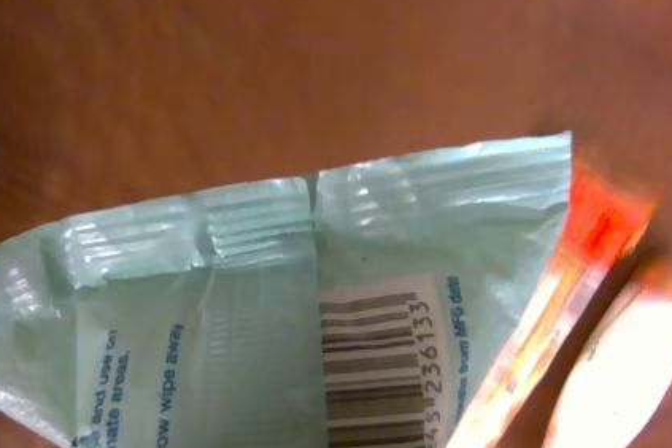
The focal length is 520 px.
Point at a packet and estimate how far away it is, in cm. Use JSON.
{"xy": [609, 399], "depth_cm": 39.7}
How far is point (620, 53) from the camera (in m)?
0.383
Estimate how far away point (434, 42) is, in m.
0.363
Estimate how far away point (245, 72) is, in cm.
34.8
